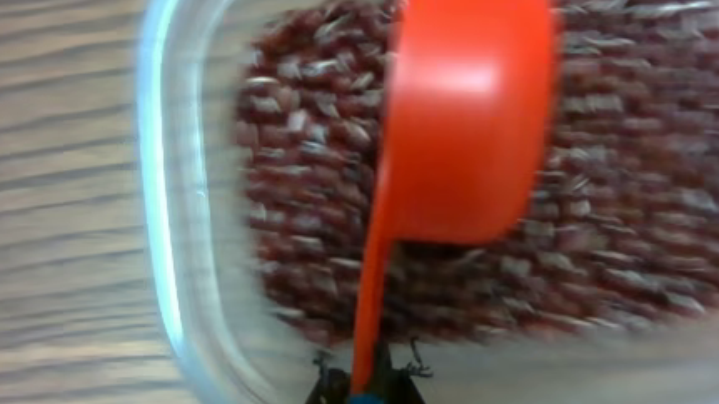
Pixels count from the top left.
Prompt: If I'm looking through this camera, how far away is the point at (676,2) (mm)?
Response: 135 mm.

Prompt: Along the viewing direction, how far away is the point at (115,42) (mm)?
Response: 173 mm.

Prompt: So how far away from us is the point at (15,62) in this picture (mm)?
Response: 172 mm.

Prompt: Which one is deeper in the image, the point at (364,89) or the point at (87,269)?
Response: The point at (87,269).

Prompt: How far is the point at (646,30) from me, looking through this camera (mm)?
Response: 137 mm.

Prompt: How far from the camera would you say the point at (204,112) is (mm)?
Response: 170 mm.

